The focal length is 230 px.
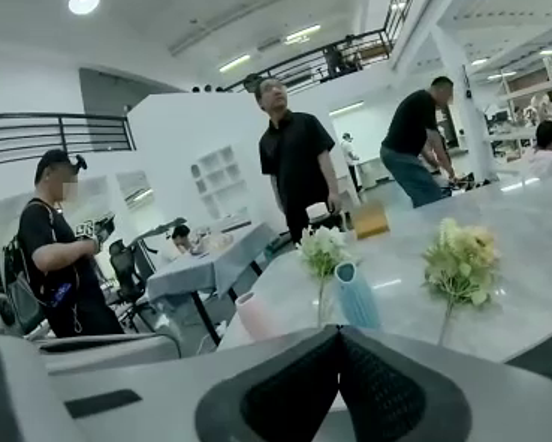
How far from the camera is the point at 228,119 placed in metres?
3.87

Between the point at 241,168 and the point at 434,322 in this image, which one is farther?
the point at 241,168

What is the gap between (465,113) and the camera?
6.622 feet

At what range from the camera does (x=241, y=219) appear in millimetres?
3761

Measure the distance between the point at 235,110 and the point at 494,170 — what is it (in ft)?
13.74

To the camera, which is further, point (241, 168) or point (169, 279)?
point (241, 168)

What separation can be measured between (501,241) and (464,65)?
122.63 inches

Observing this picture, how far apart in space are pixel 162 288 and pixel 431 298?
162.6cm

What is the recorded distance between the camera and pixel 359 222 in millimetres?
723

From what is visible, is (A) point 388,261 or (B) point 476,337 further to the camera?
(A) point 388,261

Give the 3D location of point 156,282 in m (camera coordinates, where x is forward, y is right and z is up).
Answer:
(1.536, -0.838, -0.413)

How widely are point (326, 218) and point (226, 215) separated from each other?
353.2cm

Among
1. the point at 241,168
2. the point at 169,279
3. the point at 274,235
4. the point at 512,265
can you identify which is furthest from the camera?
the point at 241,168

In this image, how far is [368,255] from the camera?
583 millimetres

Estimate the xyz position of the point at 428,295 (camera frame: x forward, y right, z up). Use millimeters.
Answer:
(327, 263, -138)

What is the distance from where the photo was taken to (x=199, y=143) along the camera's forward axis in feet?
13.10

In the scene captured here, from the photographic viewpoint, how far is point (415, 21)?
219.6 centimetres

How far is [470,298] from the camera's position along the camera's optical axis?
0.26 m

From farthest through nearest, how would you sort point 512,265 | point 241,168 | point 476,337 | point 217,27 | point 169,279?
point 217,27, point 241,168, point 169,279, point 512,265, point 476,337

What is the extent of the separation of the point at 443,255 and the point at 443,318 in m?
0.10

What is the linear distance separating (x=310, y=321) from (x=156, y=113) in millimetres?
4976

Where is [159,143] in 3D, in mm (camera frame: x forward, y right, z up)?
(4175, -2264, 1434)

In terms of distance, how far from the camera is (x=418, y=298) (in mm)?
335
